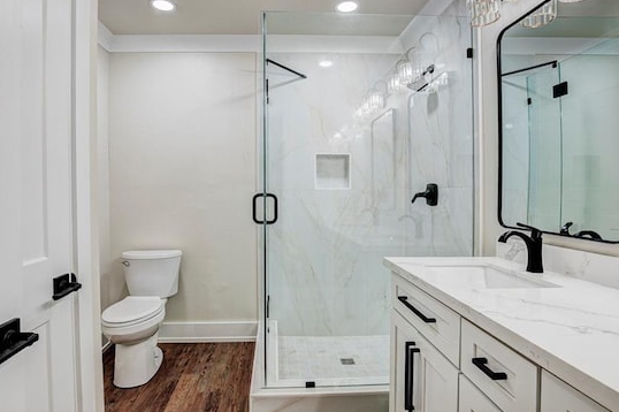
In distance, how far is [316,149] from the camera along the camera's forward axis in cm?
241

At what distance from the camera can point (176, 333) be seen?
2.71m

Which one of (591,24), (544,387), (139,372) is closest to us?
(544,387)

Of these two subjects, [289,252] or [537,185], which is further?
[289,252]

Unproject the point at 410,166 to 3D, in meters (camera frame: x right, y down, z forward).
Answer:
(0.71, -0.29, 2.40)

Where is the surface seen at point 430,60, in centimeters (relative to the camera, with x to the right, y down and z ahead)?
(80, -98, 224)

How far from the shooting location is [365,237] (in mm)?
2479

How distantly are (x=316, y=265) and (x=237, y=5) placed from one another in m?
1.91

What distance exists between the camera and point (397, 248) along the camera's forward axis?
2444 mm

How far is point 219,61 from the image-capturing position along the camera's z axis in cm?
265

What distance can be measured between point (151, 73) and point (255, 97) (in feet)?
2.91

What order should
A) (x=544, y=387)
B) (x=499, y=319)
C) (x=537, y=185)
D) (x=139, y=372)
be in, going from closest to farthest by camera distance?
(x=544, y=387), (x=499, y=319), (x=537, y=185), (x=139, y=372)

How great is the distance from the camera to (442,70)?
2151 mm

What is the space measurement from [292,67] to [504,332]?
6.92ft

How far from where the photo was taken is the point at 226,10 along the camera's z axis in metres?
2.23

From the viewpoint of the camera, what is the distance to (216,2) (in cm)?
213

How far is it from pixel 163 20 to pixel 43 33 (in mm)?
1791

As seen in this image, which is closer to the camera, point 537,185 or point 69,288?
point 69,288

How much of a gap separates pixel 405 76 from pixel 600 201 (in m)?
1.52

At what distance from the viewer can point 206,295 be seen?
273cm

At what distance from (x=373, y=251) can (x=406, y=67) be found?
1341mm

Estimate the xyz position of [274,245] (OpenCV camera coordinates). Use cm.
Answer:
(-27, 29, 243)
